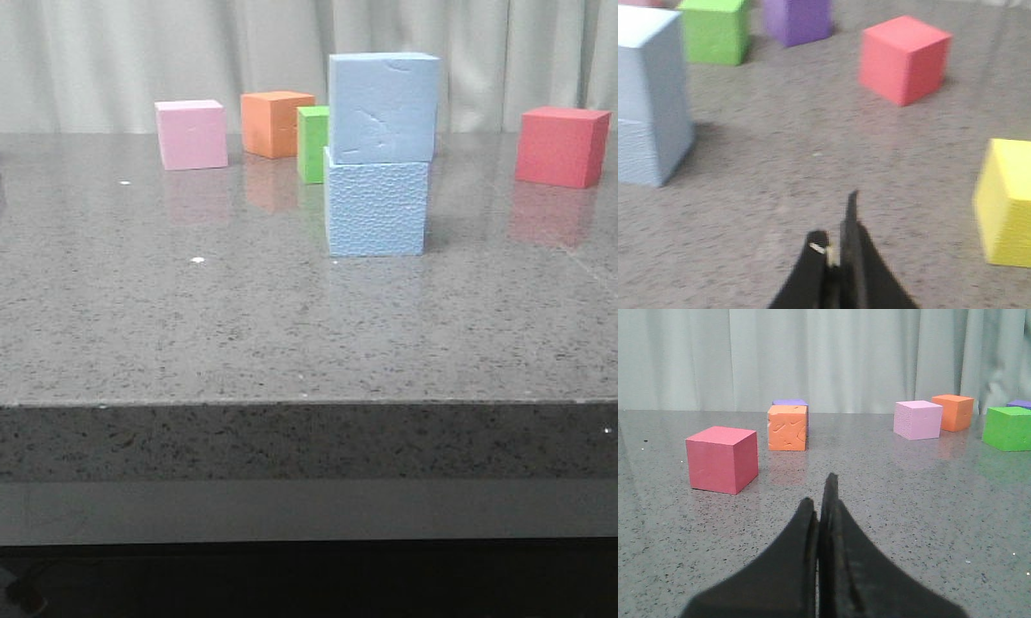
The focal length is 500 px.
1. If I'm looking through this camera, how far away is the spot at pixel 633,39?
32.2 centimeters
2. Does the spot at pixel 643,14 lie beyond 80 centimeters of the camera?
No
3. Which one's further back, the spot at pixel 764,204 or the spot at pixel 807,288?
The spot at pixel 764,204
4. What's the z-distance of the spot at pixel 999,25 from the camera?
64.7 centimeters
5. Distance from camera to the spot at pixel 823,107: does it exceed 21 centimeters?
Yes
6. I need to know: is the spot at pixel 642,249 over 43 centimeters from the camera?
No
